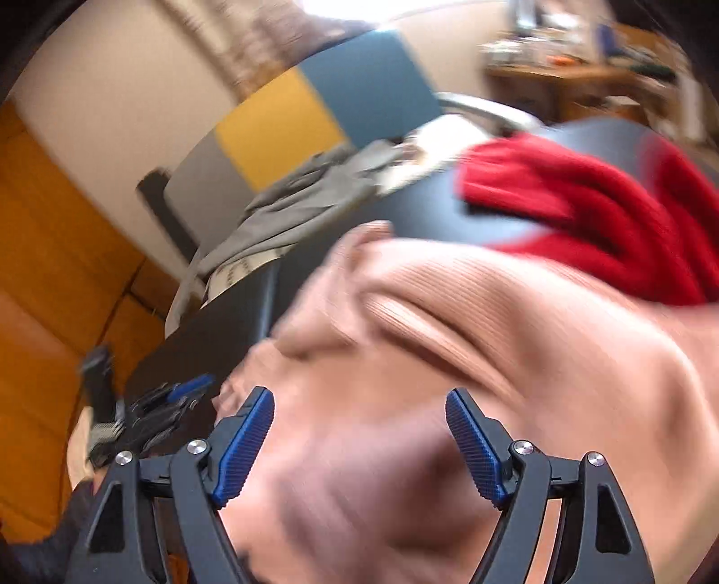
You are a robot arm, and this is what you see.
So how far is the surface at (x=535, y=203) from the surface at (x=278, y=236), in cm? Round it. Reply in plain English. The 3D distance between the surface at (x=535, y=203) and the surface at (x=278, y=236) comes to 69 cm.
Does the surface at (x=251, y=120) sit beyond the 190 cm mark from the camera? no
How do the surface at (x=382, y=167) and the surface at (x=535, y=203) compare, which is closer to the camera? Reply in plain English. The surface at (x=382, y=167) and the surface at (x=535, y=203) differ in depth, and the closer of them is the surface at (x=535, y=203).
